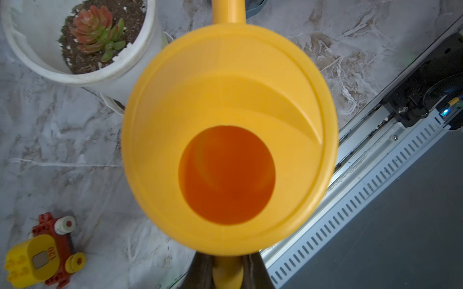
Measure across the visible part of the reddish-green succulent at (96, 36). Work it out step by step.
Physical size ≈ 5.8 cm
Opposite edges: (85, 52), (112, 15)
Apparent size = sqrt((112 - 85)^2 + (52 - 15)^2) = 46 px
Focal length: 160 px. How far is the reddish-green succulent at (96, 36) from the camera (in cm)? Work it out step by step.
Depth = focal length * physical size / apparent size = 160 * 5.8 / 46 = 20.2 cm
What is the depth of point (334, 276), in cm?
29.7
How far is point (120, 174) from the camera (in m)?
0.304
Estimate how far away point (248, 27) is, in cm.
5.8
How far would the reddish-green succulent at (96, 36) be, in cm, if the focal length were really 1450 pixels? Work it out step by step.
Depth = focal length * physical size / apparent size = 1450 * 5.8 / 46 = 182.8 cm
